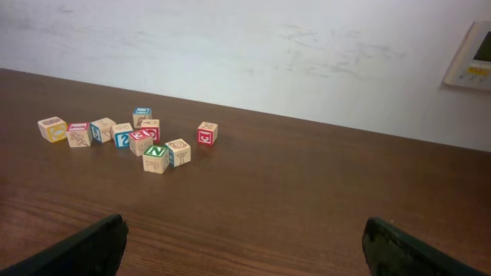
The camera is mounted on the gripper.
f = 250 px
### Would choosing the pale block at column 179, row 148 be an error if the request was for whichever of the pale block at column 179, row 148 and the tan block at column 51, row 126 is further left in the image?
yes

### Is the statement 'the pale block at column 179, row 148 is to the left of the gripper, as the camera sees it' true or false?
true

